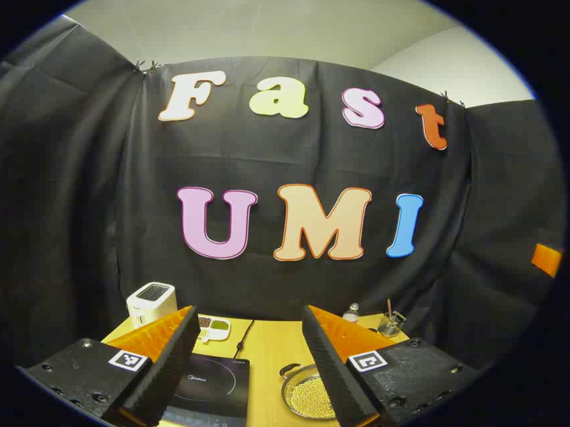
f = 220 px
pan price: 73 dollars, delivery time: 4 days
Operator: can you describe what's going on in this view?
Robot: a two-fingered gripper is held over a table with some kitchen things on it, including a cooktop, a pan and a toaster. behind the table hangs a dark curtain with big colourful letters on it.
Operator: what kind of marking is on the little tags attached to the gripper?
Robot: they have black and white square patterns, like fiducial markers.
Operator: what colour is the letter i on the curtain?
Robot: blue
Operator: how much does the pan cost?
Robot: 73 dollars
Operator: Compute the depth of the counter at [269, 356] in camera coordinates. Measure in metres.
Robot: 0.533 metres
